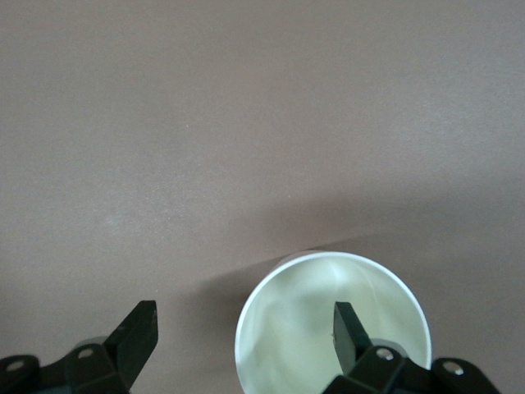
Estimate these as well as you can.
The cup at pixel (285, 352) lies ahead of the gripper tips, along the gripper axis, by 2.2 centimetres.
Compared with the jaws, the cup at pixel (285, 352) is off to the right.
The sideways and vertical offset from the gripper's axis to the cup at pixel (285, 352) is 2.2 centimetres right and 3.0 centimetres down.
